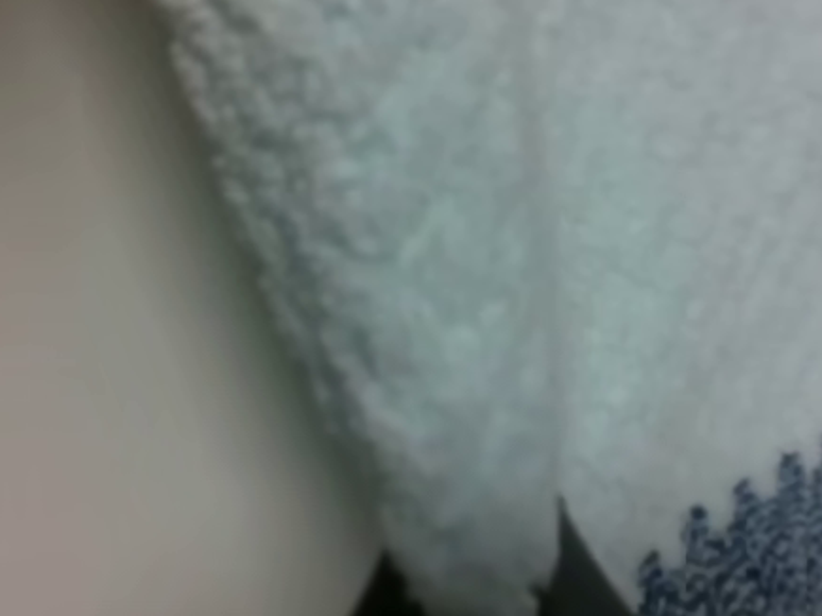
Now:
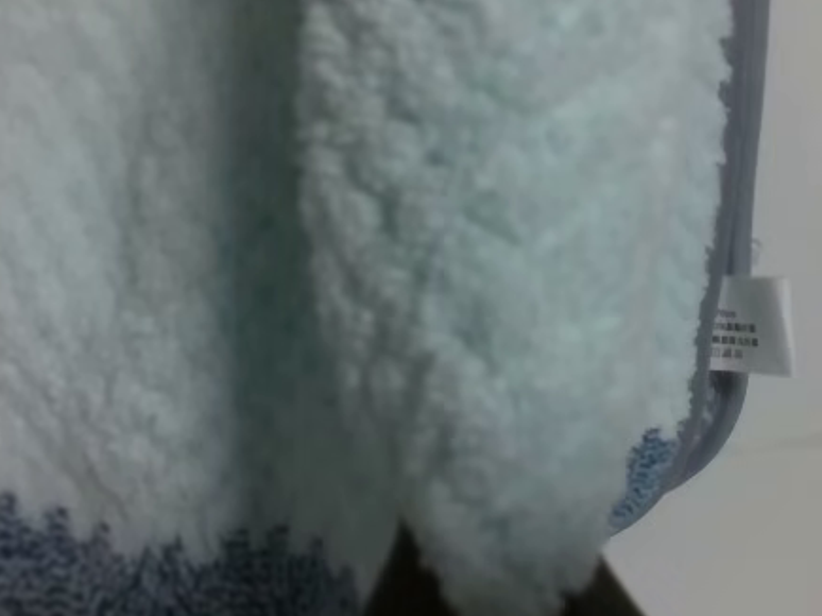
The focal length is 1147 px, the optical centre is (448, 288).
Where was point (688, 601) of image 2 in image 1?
out of view
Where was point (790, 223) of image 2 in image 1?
out of view
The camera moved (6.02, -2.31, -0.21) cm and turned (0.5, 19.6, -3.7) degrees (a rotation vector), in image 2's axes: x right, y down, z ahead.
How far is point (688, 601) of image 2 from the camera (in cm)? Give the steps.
Same point in image 1: out of view, so can't triangulate
Estimated depth ~ 27.8 cm
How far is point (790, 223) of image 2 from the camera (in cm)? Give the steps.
Same point in image 1: out of view, so can't triangulate
Estimated depth ~ 25.6 cm
